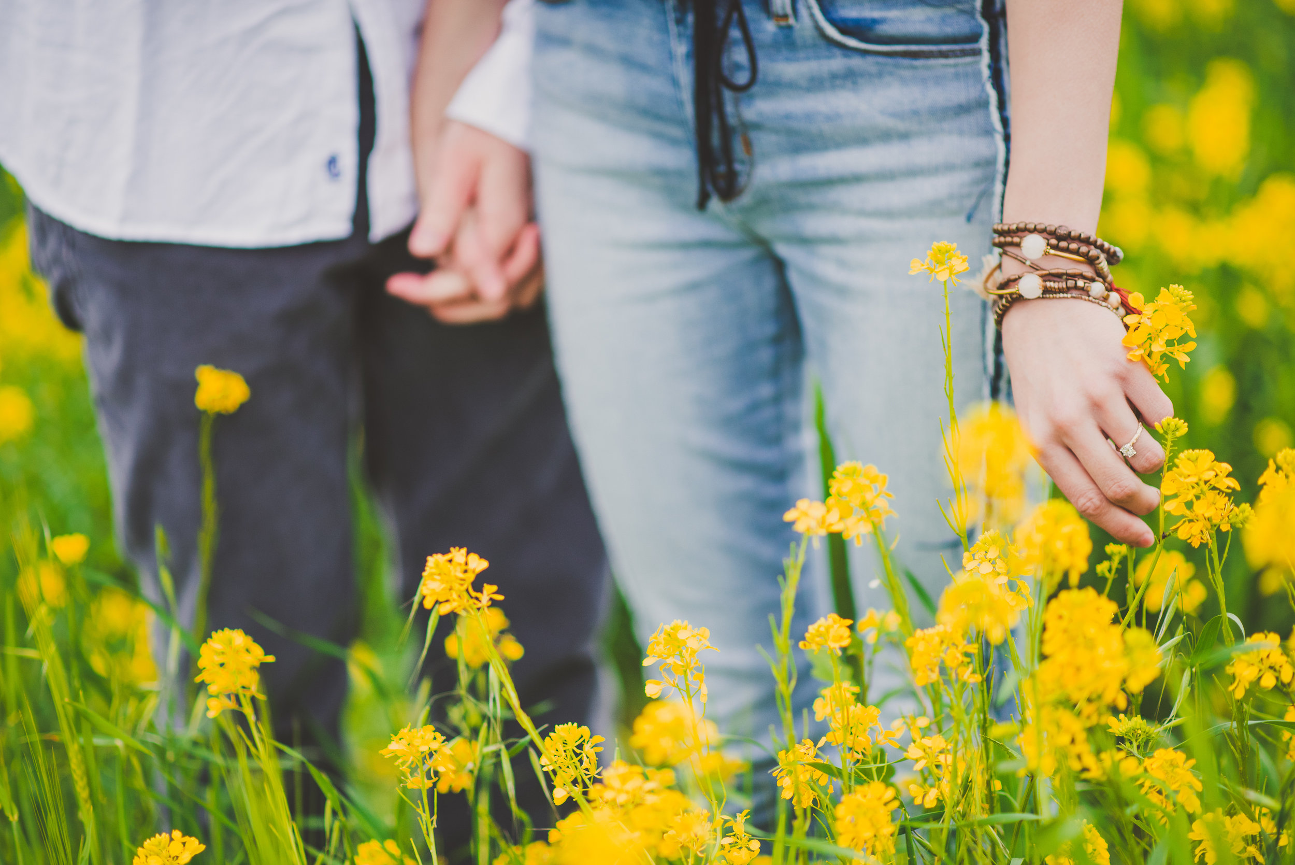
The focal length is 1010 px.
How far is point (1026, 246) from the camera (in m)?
0.49
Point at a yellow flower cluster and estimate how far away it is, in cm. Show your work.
Location: (995, 463)
Endpoints: (988, 403), (1000, 527)
Size in pixels = sqrt((1000 - 988)**2 + (527 - 403)**2) = 125 px
True size ~ 5.8 cm
Depth = focal length * true size / size in pixels = 1010 * 5.8 / 125 = 46.9 cm
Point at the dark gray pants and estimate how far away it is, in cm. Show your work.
Location: (303, 431)
Endpoints: (34, 255), (599, 613)
Size in pixels = sqrt((599 - 34)**2 + (613 - 255)**2) = 669 px
True size ~ 55.2 cm
Depth = focal length * true size / size in pixels = 1010 * 55.2 / 669 = 83.3 cm
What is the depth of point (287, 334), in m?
0.78
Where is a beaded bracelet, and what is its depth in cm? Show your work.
Location: (1052, 277)
Endpoints: (986, 261), (1127, 293)
Size in pixels = sqrt((1127 - 986)**2 + (293 - 261)**2) = 145 px
True size ~ 7.0 cm
Depth = focal length * true size / size in pixels = 1010 * 7.0 / 145 = 48.8 cm
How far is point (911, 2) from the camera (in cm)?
56.8
